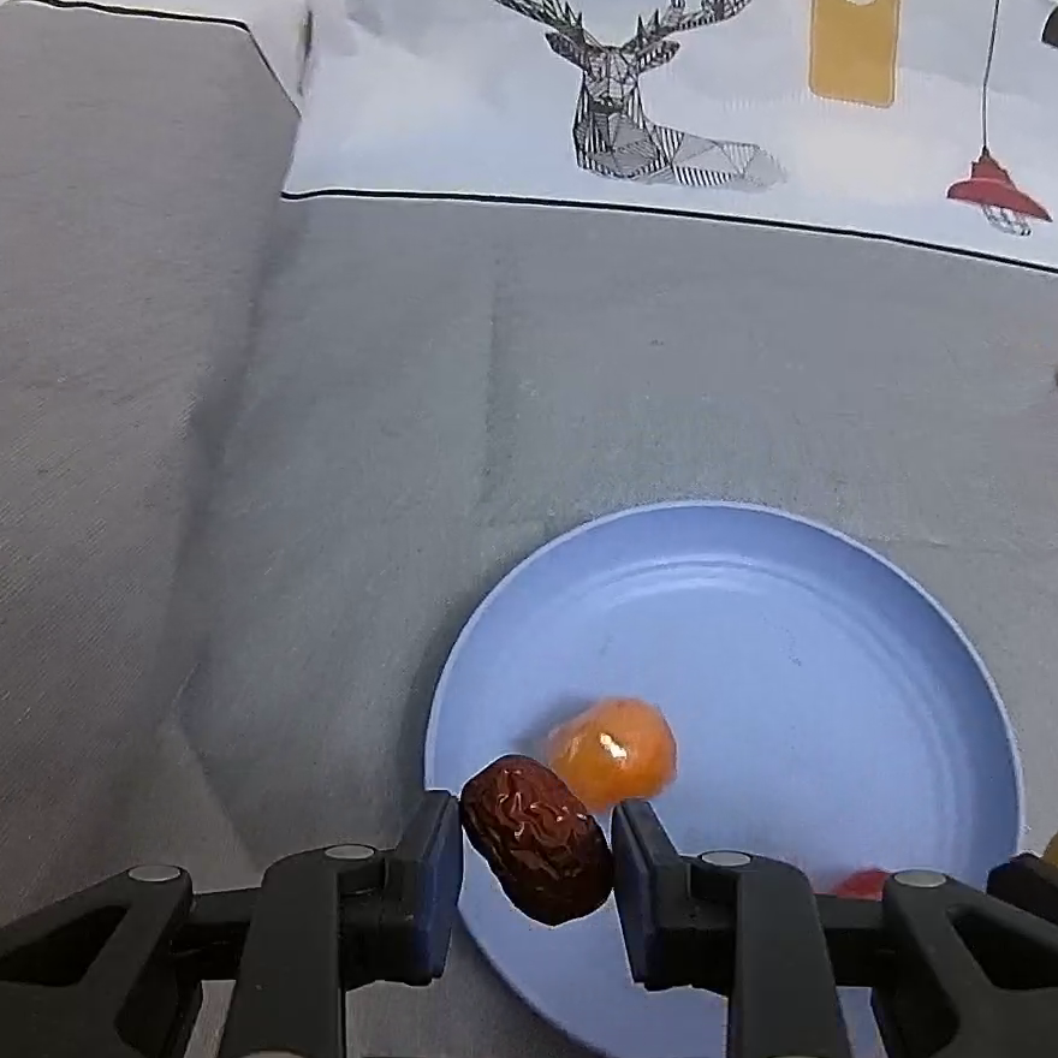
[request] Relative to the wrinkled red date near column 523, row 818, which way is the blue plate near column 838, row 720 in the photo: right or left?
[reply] right
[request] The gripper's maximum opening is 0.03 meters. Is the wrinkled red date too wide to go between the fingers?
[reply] No.
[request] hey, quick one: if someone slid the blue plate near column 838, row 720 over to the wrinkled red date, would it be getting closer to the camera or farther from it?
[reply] closer
